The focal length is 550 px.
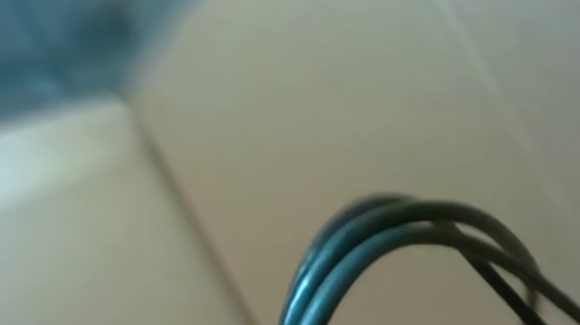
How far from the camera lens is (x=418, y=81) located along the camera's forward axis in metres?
0.568

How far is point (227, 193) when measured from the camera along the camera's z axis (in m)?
0.840

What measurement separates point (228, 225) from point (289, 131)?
225 mm

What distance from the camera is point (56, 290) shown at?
82.4cm

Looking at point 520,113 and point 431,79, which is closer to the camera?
point 520,113

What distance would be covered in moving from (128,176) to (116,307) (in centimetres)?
22.7

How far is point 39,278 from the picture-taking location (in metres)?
0.821

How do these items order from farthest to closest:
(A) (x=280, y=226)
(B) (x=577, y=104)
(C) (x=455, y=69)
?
(A) (x=280, y=226)
(C) (x=455, y=69)
(B) (x=577, y=104)

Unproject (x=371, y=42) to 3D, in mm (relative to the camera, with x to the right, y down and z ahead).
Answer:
(87, -128, 595)

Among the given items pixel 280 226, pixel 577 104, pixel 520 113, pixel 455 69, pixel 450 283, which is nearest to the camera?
pixel 577 104

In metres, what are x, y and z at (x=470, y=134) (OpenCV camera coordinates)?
(0.178, -0.027, 0.540)

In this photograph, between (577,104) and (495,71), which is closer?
(577,104)

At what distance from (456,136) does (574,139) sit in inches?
4.35

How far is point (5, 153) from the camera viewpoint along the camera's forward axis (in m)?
0.872

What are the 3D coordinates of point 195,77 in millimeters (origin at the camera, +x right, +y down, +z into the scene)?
(-141, -125, 819)

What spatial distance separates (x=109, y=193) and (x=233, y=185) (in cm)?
24.3

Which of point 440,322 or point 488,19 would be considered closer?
point 488,19

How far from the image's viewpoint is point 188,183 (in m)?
0.914

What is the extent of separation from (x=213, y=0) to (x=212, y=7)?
0.010 meters

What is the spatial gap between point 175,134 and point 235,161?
14.7 centimetres

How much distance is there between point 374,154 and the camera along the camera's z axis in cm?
62.7

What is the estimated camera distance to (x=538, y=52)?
480 millimetres

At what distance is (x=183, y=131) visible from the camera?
0.879 metres
